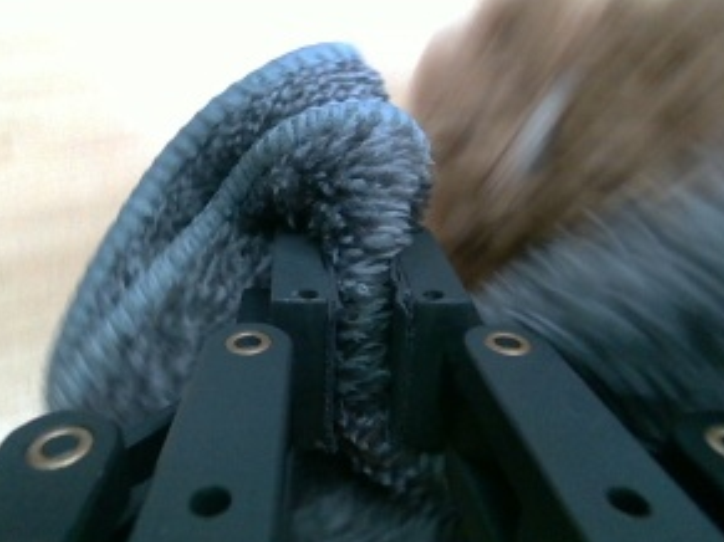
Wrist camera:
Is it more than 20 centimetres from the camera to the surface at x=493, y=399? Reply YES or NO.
NO

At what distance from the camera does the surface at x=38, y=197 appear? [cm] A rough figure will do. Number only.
18

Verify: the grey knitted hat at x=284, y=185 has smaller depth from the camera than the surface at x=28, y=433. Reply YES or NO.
NO

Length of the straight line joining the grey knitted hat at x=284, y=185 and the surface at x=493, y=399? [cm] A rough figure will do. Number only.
6

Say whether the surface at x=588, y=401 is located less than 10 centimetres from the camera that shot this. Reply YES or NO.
YES

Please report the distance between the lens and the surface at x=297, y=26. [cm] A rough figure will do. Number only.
28

